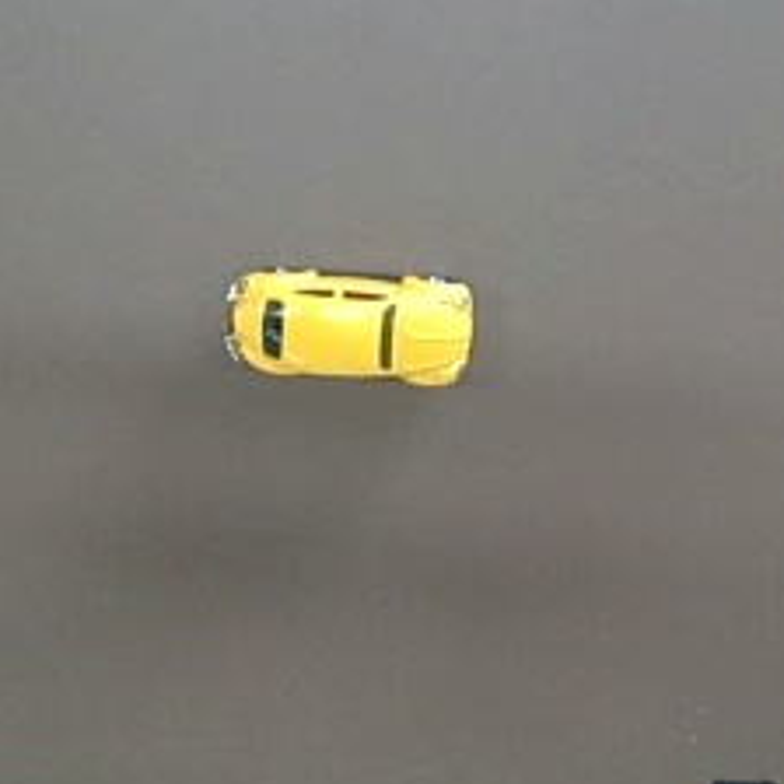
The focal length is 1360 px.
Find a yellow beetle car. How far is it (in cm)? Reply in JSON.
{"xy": [292, 320], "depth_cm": 58.8}
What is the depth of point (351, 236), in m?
0.61
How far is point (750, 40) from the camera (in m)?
0.60
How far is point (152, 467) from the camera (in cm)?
63.4
